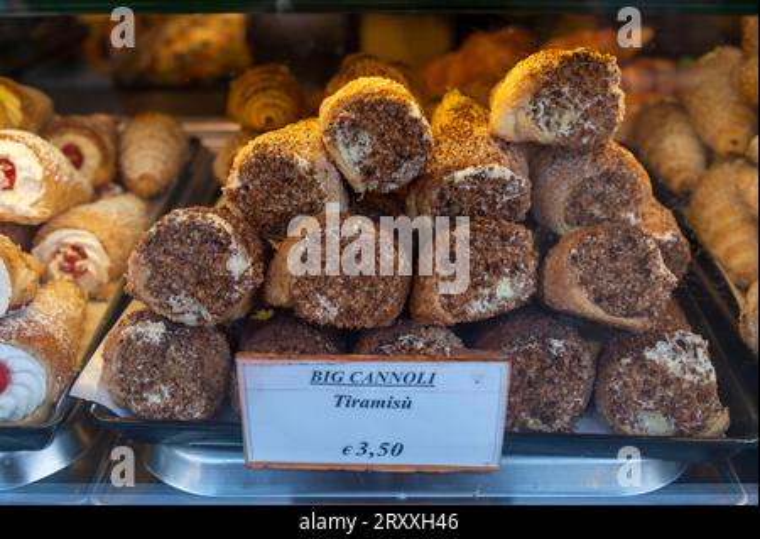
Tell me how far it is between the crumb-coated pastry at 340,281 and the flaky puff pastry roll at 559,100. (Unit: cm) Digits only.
11.1
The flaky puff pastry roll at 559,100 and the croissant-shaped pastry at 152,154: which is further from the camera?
croissant-shaped pastry
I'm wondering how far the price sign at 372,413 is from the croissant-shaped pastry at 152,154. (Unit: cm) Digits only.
24.7
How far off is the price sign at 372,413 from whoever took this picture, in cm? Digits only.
52.7
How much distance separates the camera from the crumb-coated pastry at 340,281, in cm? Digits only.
51.7
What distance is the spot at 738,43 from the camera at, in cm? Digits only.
69.1
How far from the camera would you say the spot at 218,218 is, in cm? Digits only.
52.9
